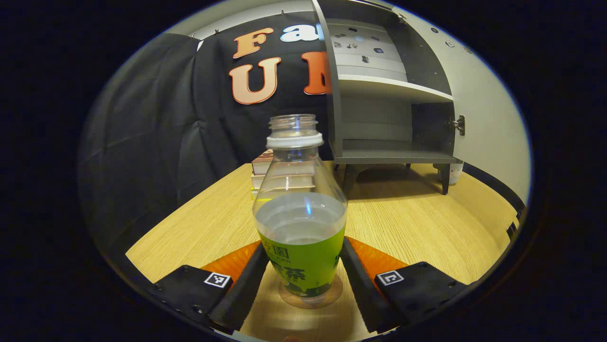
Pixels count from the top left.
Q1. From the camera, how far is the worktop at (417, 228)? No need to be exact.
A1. 23 centimetres

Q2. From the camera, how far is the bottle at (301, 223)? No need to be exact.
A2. 8 centimetres

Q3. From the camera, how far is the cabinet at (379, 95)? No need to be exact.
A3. 38 centimetres

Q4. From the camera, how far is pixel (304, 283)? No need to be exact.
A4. 10 centimetres

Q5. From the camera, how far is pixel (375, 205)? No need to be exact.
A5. 34 centimetres

